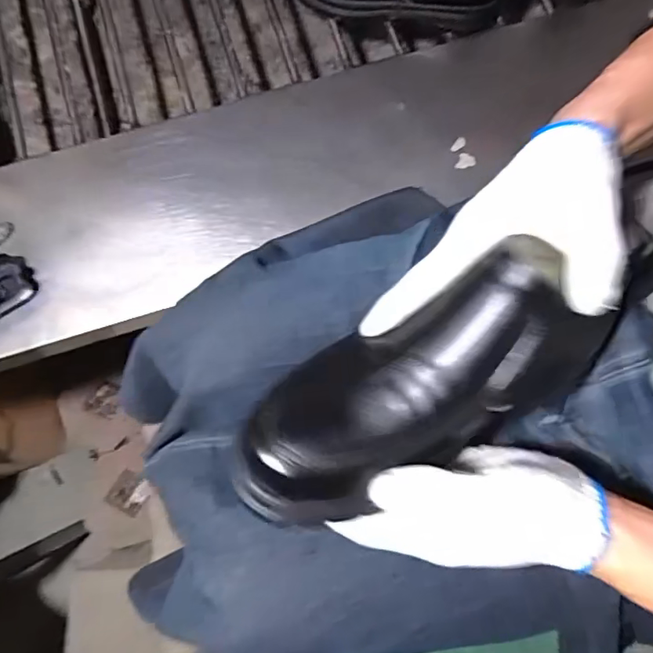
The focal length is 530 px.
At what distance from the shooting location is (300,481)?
0.935 ft

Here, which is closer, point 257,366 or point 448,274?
point 448,274

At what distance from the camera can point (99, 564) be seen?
1092 mm

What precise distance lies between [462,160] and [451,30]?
0.644ft

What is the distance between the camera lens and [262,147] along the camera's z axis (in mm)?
569

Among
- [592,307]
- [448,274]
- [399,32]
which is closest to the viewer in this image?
[592,307]

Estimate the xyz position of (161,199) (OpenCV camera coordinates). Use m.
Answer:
(-0.176, -0.137, 0.569)

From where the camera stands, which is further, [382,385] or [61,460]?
[61,460]

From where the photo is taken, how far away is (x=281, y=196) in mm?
565

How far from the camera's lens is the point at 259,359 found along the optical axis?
407 millimetres

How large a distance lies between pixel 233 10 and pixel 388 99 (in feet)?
1.223

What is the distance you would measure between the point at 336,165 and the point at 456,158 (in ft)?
0.431

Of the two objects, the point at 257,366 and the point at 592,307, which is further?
the point at 257,366

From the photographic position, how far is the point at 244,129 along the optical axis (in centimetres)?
57.3

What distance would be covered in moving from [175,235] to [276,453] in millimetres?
345

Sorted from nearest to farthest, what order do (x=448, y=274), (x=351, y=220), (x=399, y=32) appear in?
(x=448, y=274), (x=351, y=220), (x=399, y=32)

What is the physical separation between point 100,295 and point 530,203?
0.437 meters

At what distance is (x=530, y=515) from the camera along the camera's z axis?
0.982 feet

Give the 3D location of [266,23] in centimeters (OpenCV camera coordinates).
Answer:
(-8.7, -44.3, 76.2)

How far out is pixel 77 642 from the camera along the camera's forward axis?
2.931 ft

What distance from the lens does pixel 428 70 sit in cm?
58.7

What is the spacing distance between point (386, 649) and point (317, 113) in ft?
1.660

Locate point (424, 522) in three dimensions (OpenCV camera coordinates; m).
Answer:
(0.057, 0.113, 0.304)
